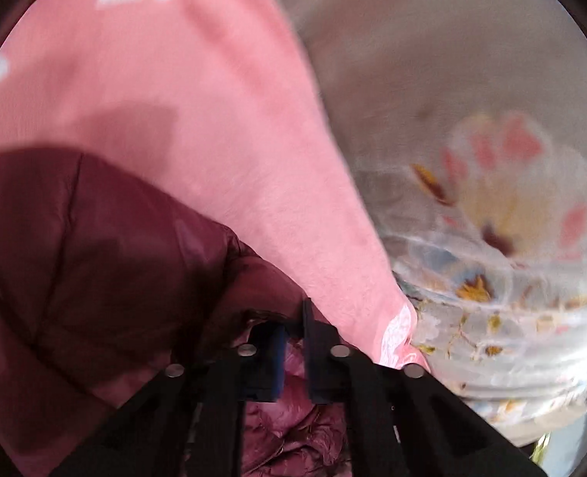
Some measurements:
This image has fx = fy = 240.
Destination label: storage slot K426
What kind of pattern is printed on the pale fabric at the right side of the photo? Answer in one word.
Floral
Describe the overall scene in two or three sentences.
A black gripper reaches in from the bottom of the view towards a bunched-up, dark maroon piece of padded fabric. The maroon fabric lies on a smooth pink cloth, and a pale fabric printed with flowers is visible to the right.
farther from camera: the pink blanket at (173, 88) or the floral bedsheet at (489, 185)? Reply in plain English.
The floral bedsheet is the farther one.
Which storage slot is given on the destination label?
Slot K426
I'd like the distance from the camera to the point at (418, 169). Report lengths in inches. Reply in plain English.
The point at (418, 169) sits about 7.6 in away.
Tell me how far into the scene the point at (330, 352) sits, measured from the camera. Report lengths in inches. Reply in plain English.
Roughly 3.0 in from the viewpoint.
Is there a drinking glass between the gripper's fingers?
No, there isn't.
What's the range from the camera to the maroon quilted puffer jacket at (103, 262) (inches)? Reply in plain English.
The camera is 2.7 in from the maroon quilted puffer jacket at (103, 262).
